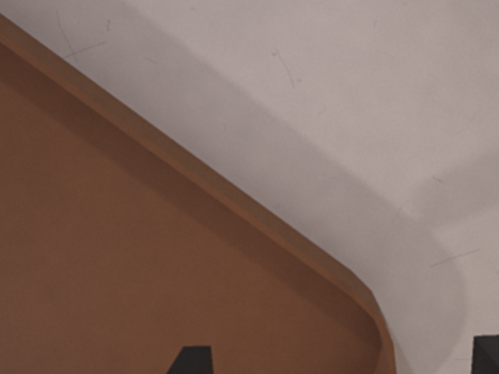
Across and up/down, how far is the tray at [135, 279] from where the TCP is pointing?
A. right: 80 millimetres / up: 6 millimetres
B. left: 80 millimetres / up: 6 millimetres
B
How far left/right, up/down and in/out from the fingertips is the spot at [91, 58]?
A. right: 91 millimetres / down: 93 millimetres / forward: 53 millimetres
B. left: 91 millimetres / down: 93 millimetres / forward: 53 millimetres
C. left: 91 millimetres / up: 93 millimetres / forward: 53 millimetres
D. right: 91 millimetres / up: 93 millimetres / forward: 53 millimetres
C
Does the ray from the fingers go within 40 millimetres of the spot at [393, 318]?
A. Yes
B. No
A
